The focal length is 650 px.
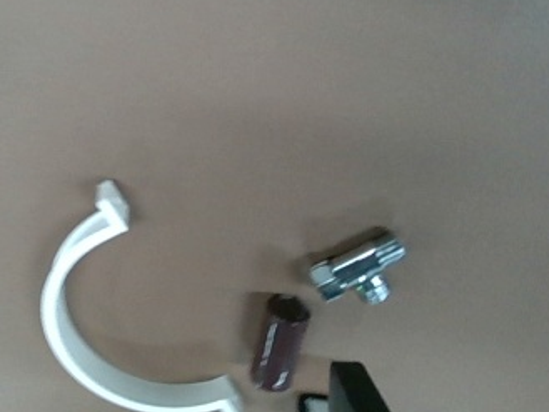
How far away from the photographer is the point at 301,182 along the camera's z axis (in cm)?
40.8

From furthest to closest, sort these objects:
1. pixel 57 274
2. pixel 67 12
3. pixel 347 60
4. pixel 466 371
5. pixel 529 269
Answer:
1. pixel 466 371
2. pixel 529 269
3. pixel 57 274
4. pixel 347 60
5. pixel 67 12

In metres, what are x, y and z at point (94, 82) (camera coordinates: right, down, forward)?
(-0.105, -0.072, 0.364)

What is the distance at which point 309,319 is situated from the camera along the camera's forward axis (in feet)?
1.42

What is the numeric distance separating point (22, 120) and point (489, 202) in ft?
0.96

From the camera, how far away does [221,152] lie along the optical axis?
0.39 meters

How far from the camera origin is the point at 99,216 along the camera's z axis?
39.9 cm

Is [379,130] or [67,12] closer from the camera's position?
[67,12]

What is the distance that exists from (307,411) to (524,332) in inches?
6.23

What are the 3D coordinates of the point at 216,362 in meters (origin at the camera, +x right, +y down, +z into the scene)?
(-0.043, 0.111, 0.471)

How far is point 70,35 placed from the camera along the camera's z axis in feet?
1.15

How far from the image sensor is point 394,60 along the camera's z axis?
375 millimetres

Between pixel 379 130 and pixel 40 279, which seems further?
pixel 40 279

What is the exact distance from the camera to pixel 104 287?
43.3cm

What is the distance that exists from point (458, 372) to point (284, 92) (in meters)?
0.25

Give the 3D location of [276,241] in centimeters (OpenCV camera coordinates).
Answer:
(0.0, 2.2, 42.6)

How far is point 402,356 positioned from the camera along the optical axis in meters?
0.48

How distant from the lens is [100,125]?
377mm

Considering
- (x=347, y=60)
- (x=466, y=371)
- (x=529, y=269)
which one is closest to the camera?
(x=347, y=60)

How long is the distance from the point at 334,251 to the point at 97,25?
0.21 m

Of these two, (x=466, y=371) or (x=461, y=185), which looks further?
(x=466, y=371)

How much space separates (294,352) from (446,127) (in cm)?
17.4

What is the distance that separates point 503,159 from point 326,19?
14.1 cm
